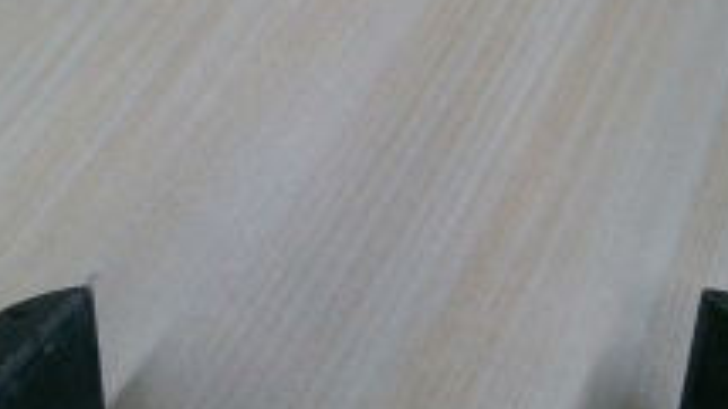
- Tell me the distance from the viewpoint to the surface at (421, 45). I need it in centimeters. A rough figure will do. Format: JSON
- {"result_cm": 14}
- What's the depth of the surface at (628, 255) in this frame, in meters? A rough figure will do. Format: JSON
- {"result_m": 0.12}
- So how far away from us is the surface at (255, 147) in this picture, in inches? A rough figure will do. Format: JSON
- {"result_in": 5}
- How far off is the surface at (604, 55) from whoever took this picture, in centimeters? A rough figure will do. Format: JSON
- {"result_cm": 14}
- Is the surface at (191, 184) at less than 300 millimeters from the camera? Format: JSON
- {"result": true}
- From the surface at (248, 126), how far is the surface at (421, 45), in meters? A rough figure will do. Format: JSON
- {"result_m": 0.04}
